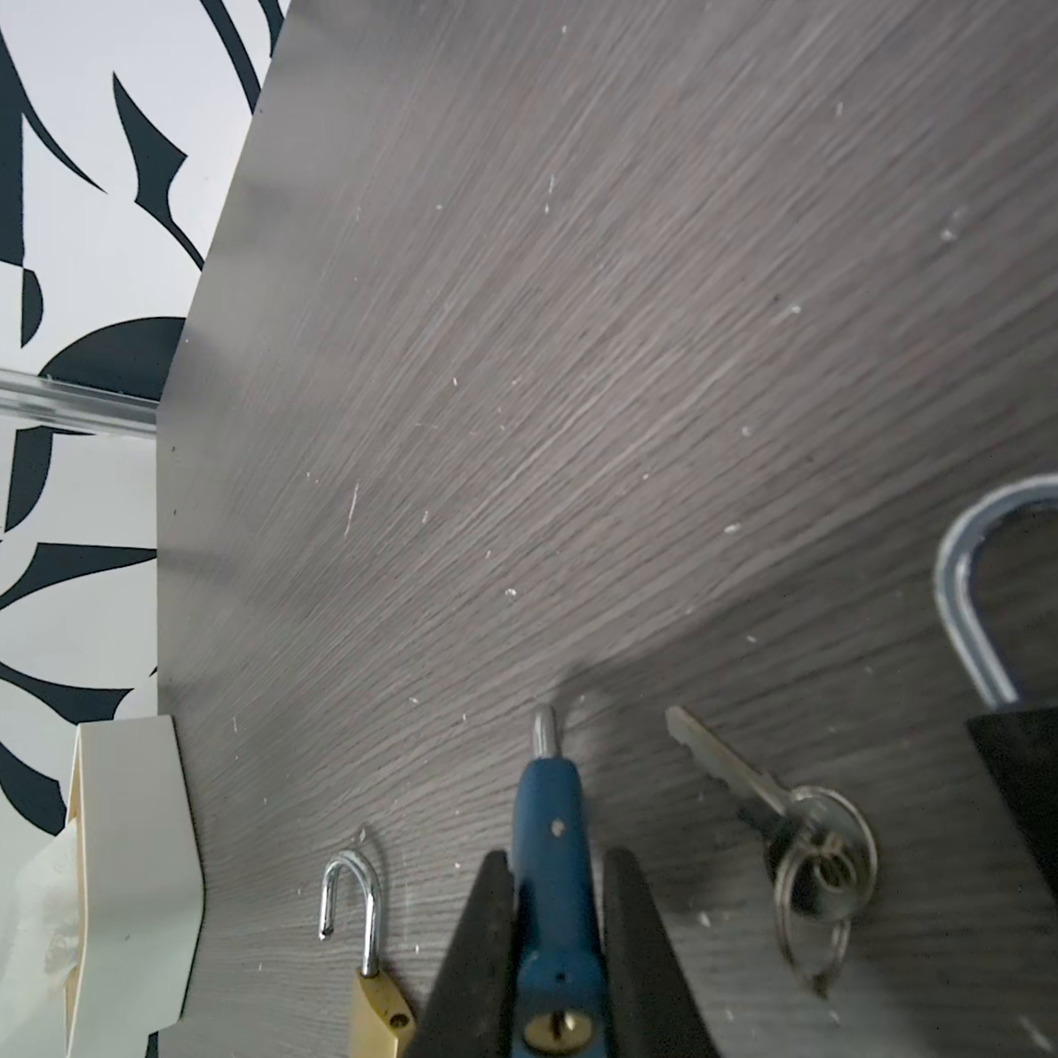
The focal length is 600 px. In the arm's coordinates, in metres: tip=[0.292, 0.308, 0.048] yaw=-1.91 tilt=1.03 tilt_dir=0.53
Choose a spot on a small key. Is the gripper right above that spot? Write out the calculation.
Small key: at (807, 815)
Spot straight below the gripper: (688, 832)
Offset right in the image ≈ 0.024 m
Offset up in the image ≈ 0.008 m
Image right, in the arm's axes = (cos(yaw), sin(yaw)) = (cos(-1.91), sin(-1.91)) = (-0.333, -0.943)
Image up, in the arm's axes = (-sin(yaw), cos(yaw)) = (0.943, -0.333)
Move = offset right × image right + offset up × image up = 0.024 × (-0.333, -0.943) + 0.008 × (0.943, -0.333) = (0.000, -0.025) m
New position = tip + move = (0.292, 0.308) + (0.000, -0.025) = (0.292, 0.283) m
Length of the move = √(0.000² + (-0.025)²) = 0.025 m
Lined up (within 0.02 m)? 0.025 ≥ 0.02, so no
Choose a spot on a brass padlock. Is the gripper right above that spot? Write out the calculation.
Brass padlock: at (381, 1019)
Spot straight below the gripper: (688, 832)
Offset right in the image ≈ -0.107 m
Offset up in the image ≈ -0.074 m
Image right, in the arm's axes = (cos(yaw), sin(yaw)) = (cos(-1.91), sin(-1.91)) = (-0.333, -0.943)
Image up, in the arm's axes = (-sin(yaw), cos(yaw)) = (0.943, -0.333)
Move = offset right × image right + offset up × image up = -0.107 × (-0.333, -0.943) + (-0.074) × (0.943, -0.333) = (-0.034, 0.126) m
New position = tip + move = (0.292, 0.308) + (-0.034, 0.126) = (0.258, 0.434) m
Length of the move = √((-0.034)² + 0.126²) = 0.131 m
Lined up (within 0.02 m)? 0.131 ≥ 0.02, so no
